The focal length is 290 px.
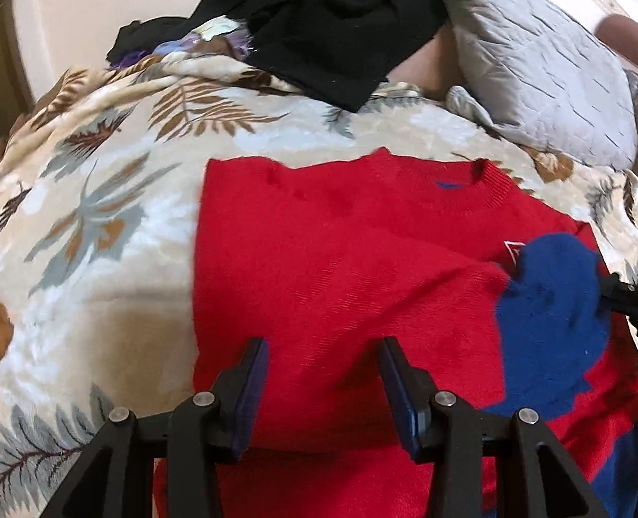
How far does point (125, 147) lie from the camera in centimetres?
23.6

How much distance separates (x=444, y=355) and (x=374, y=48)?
408 mm

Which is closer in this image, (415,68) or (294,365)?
(294,365)

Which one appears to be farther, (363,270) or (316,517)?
(363,270)

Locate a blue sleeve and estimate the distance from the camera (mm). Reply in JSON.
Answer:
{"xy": [554, 322], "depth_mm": 133}

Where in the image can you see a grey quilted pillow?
(545, 60)

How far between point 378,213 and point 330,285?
0.261 ft

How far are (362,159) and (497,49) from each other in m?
0.306

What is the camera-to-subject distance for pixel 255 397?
0.286 ft

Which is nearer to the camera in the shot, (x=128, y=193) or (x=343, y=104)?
(x=128, y=193)

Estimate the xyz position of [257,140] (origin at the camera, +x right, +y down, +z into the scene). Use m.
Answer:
(-0.059, -0.115, 0.261)

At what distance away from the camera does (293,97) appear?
1.071ft

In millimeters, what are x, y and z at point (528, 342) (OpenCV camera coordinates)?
(119, 46, 129)

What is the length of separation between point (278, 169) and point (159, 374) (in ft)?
0.497

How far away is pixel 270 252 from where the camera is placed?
0.153 m

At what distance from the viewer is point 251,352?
4.03 inches

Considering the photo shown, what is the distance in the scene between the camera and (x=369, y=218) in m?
0.196

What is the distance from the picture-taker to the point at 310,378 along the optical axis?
0.120 m

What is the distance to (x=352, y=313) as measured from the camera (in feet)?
0.455

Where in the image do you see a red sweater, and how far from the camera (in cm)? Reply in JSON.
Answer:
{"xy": [346, 275], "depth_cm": 15.1}
